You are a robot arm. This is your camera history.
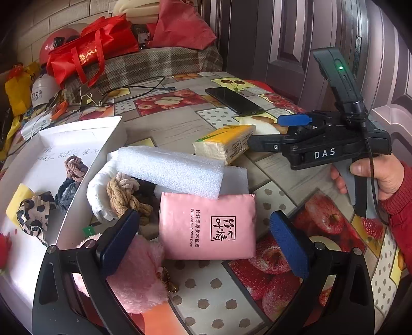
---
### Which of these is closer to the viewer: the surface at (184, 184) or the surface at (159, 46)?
surface at (184, 184)

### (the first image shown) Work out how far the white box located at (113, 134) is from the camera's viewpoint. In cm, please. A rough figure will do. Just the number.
18

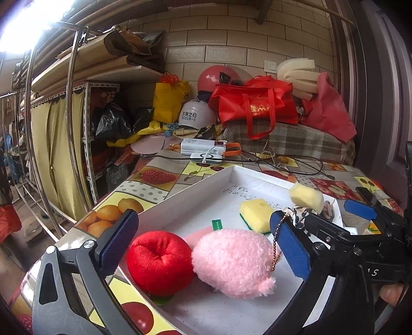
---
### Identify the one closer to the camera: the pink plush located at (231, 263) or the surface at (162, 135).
pink plush located at (231, 263)

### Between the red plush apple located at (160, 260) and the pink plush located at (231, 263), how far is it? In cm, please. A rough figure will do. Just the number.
6

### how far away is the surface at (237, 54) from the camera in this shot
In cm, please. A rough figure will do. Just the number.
82

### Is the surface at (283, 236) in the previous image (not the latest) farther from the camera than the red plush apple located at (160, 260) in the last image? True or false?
false

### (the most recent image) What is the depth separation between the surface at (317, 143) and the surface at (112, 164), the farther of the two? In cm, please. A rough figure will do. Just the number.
20

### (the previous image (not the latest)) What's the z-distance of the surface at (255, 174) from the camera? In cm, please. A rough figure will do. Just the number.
19

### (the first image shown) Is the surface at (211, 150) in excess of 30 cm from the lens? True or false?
false

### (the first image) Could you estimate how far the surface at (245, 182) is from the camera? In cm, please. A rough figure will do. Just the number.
15

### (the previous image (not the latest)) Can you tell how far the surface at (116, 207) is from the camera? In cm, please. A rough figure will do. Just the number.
10

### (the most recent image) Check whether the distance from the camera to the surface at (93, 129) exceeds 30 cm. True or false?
true

